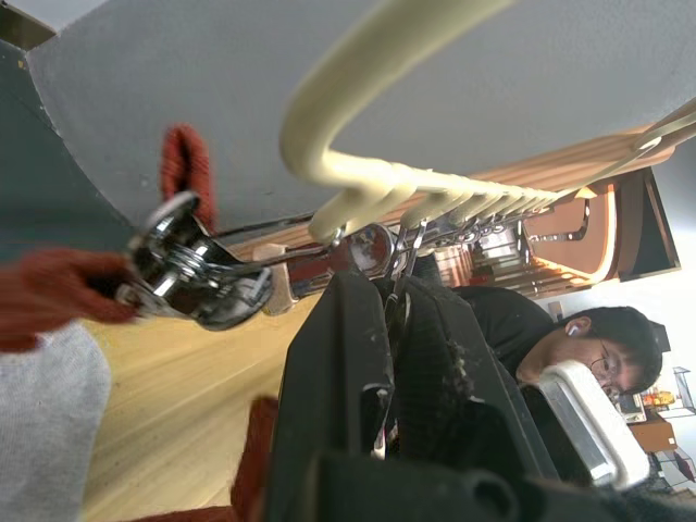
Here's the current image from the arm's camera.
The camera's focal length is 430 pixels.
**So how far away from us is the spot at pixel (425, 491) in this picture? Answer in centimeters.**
4.8 cm

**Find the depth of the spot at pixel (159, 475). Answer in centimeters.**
29.6 cm

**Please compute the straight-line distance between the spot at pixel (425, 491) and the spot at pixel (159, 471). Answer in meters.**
0.311 m

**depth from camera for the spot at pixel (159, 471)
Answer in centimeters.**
29.7 cm

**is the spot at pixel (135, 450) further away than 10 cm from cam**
yep

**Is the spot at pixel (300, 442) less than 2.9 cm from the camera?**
nope

